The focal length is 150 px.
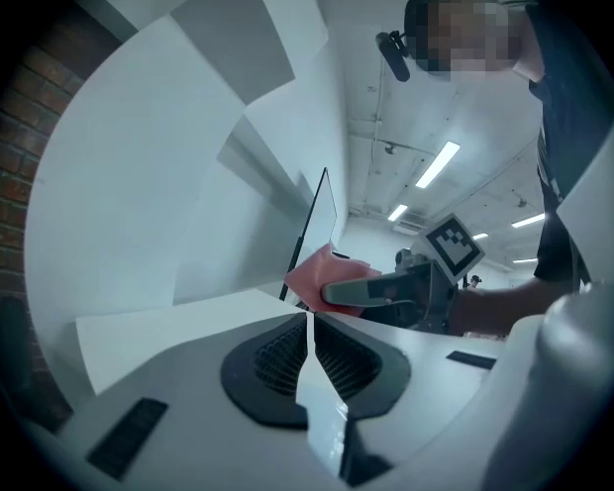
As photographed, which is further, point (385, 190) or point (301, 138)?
point (385, 190)

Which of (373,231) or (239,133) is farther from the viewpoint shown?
(373,231)

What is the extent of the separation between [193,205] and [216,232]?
0.333m

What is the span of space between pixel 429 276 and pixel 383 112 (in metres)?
2.600

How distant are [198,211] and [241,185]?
0.912 ft

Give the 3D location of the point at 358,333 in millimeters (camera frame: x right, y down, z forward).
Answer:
(28, 49, 73)

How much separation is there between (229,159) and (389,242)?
5551 millimetres

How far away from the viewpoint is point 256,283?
1.182 m

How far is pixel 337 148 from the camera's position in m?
1.707

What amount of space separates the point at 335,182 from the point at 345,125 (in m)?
0.874

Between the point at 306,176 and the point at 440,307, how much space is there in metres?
1.186

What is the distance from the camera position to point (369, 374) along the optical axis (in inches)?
2.13

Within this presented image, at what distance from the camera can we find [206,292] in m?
0.701

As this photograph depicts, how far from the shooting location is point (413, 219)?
453.8 cm

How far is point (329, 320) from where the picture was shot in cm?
9.1

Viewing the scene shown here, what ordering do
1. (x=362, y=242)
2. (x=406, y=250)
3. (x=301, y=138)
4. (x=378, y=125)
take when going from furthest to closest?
1. (x=362, y=242)
2. (x=378, y=125)
3. (x=301, y=138)
4. (x=406, y=250)

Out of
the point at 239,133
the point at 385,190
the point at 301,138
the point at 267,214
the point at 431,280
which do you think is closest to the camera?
the point at 431,280

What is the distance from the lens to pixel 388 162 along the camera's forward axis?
2664 mm

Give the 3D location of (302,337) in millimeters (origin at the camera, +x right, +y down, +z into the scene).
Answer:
(-3, 62, 92)

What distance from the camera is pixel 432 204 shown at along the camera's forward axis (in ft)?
11.337

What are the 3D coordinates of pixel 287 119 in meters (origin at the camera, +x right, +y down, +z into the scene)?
(-0.105, -0.675, 0.647)

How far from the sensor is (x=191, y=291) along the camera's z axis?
0.606 metres

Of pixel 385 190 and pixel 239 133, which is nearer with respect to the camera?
pixel 239 133
